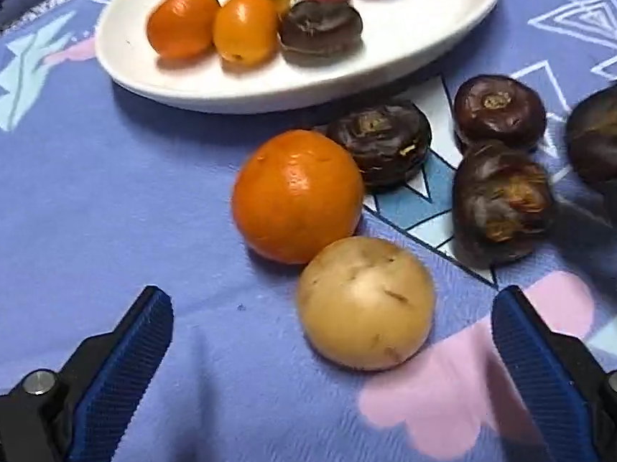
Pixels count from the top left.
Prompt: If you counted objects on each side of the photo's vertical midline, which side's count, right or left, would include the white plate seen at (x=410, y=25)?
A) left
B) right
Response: B

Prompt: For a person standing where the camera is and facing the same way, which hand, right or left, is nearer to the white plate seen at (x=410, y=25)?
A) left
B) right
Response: B

